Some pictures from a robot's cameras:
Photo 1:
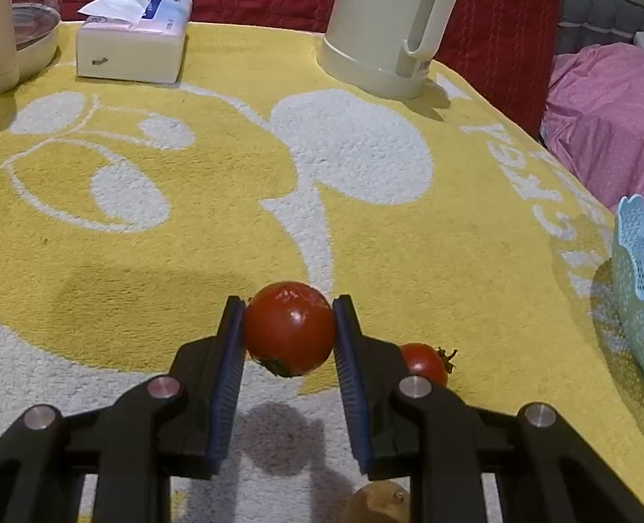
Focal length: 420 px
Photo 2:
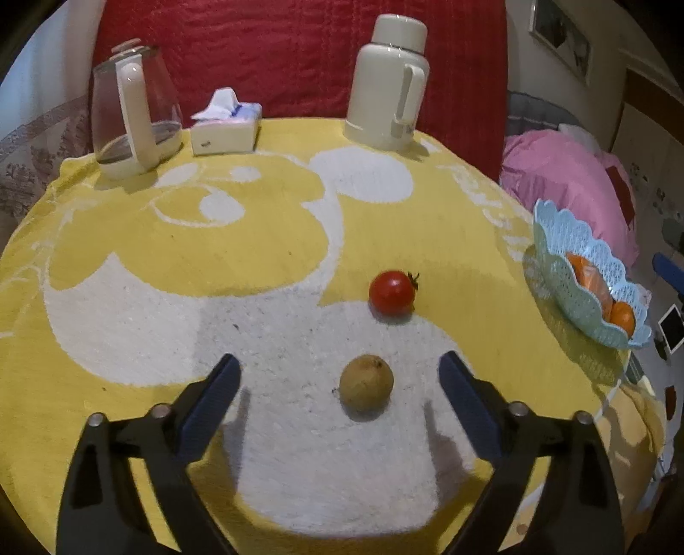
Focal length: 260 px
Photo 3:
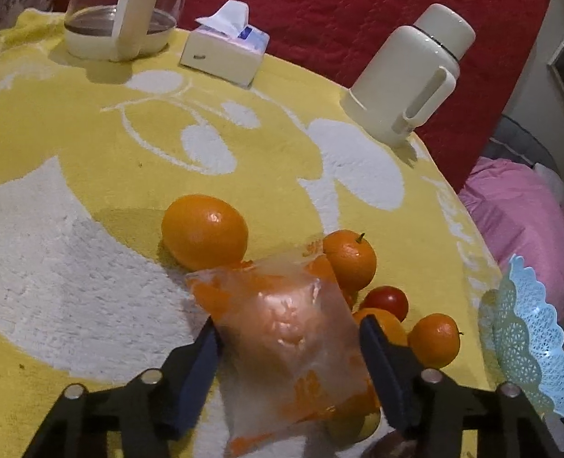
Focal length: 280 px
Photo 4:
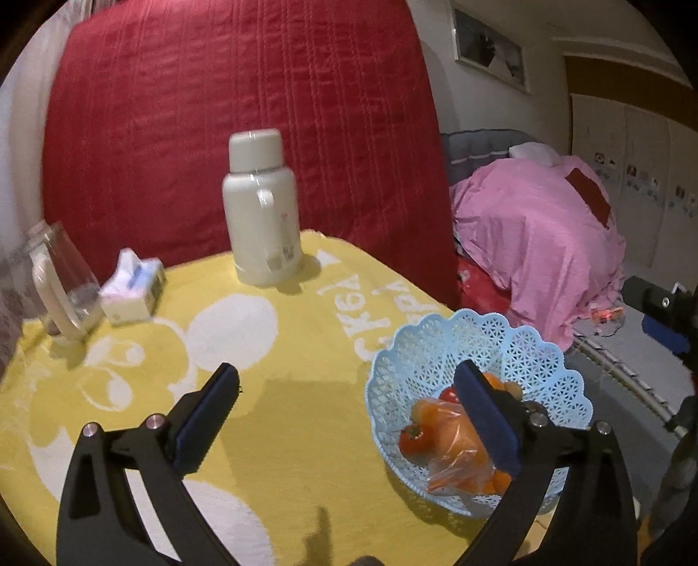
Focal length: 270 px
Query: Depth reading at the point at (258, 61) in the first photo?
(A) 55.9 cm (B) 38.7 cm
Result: B
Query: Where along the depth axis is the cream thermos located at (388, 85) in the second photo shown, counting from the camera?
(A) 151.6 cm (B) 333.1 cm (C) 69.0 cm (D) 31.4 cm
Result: D
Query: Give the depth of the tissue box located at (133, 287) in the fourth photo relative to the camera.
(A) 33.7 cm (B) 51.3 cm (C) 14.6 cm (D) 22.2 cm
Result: A
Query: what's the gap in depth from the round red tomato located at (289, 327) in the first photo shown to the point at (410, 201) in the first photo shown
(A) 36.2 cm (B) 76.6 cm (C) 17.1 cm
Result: C
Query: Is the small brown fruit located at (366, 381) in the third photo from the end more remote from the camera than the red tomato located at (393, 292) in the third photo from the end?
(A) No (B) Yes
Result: A
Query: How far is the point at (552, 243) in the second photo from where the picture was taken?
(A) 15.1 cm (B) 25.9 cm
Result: B
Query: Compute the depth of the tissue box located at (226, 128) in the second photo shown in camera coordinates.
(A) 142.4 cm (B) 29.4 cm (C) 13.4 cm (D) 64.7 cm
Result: B
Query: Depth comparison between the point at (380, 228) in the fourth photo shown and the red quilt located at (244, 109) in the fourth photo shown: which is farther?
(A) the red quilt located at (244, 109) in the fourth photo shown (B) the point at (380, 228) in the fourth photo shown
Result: B
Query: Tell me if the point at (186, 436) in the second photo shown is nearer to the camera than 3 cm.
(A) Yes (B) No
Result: B
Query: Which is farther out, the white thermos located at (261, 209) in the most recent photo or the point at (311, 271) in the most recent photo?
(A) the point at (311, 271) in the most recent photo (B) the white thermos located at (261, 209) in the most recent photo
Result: A
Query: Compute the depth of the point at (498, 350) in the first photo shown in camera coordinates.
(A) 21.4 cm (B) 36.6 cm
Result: A
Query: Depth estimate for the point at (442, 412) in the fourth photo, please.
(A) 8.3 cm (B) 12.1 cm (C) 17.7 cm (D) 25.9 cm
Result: C
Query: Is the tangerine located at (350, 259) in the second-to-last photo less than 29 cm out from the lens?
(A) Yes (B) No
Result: A
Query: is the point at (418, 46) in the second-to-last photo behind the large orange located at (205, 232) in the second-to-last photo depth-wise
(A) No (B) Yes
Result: B
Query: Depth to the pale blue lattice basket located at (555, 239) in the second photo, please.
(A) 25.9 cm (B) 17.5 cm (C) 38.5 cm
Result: A
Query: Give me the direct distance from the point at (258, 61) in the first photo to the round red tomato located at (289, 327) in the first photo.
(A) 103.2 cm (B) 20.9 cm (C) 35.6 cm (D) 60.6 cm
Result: C
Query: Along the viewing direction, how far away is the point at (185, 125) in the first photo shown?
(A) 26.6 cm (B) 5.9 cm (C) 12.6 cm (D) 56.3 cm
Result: A
